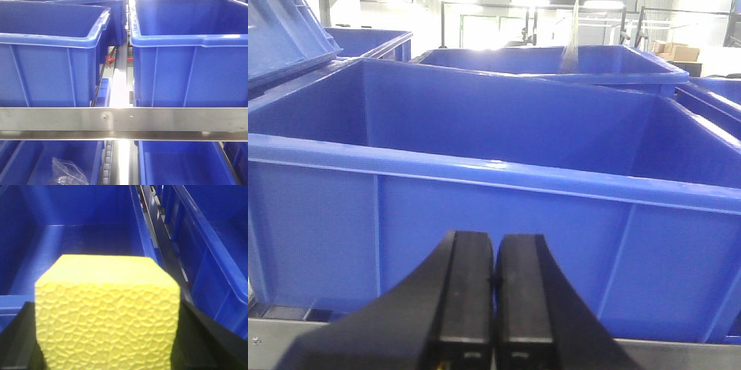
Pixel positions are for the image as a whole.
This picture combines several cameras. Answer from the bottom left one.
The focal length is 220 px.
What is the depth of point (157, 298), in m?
0.079
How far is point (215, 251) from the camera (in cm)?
36.7
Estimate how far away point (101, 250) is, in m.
0.641
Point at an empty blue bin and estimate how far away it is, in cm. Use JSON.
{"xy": [75, 242], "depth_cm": 67.4}
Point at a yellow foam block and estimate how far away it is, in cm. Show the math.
Location: (108, 312)
Opposite edges: (35, 312), (178, 312)
Apparent size = 178 - 35 = 143 px
Real size ≈ 5.3 cm
Depth = focal length * real size / apparent size = 220 * 5.3 / 143 = 8.2 cm
